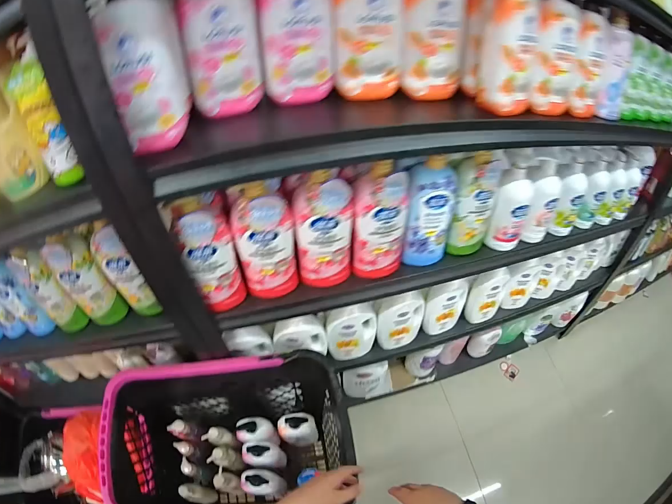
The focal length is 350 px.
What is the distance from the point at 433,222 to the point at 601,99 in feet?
1.47

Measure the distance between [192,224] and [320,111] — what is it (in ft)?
0.87

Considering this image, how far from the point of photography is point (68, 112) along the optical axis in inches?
11.27

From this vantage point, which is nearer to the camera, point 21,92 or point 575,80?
point 21,92

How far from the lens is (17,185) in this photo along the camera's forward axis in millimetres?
345

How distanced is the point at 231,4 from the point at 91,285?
0.53m

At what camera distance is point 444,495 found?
0.38m

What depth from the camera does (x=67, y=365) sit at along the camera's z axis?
0.77 meters

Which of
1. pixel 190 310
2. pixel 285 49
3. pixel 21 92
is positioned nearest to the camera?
pixel 21 92

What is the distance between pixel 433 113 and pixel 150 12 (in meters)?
0.47

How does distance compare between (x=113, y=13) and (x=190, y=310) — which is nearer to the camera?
(x=113, y=13)

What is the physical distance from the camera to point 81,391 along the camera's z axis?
88.6 centimetres

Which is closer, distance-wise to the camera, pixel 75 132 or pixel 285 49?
pixel 75 132

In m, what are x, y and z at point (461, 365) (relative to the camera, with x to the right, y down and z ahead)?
(0.514, 0.452, 1.305)

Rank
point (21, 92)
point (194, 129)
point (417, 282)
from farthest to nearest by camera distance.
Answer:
1. point (417, 282)
2. point (194, 129)
3. point (21, 92)

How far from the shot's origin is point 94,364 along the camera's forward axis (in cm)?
76.0

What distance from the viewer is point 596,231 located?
830 mm

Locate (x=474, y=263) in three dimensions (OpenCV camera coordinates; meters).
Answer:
(0.321, 0.026, 0.769)

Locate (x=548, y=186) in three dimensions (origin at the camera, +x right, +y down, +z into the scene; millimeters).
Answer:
(471, -147, 663)

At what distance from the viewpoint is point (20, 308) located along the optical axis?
0.50 metres

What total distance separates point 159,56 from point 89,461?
89.5 centimetres

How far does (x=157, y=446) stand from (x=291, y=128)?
83.9cm

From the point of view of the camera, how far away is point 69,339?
62.4 cm
